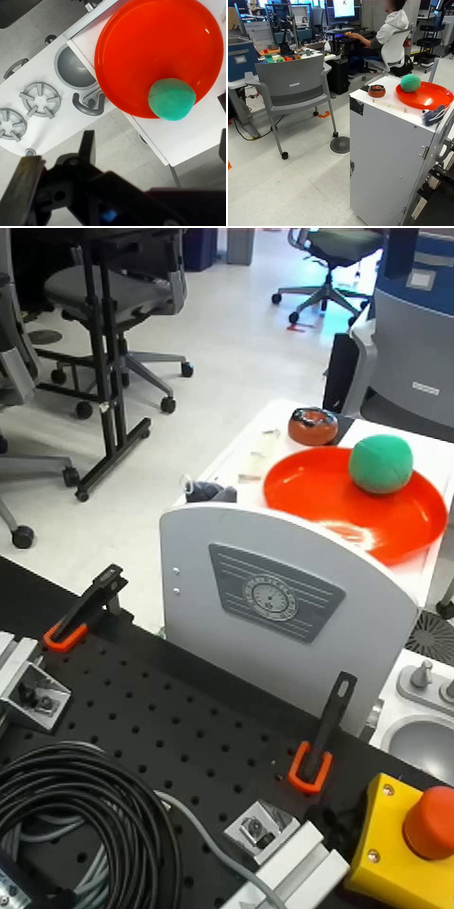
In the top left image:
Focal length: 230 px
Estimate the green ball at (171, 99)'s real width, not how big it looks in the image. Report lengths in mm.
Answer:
~66 mm
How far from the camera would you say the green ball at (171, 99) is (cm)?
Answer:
~31.8 cm
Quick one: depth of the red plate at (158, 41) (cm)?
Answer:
~33.0 cm
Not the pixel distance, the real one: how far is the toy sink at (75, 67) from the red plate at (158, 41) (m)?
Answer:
~0.490 m
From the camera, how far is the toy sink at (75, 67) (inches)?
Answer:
~30.5 in
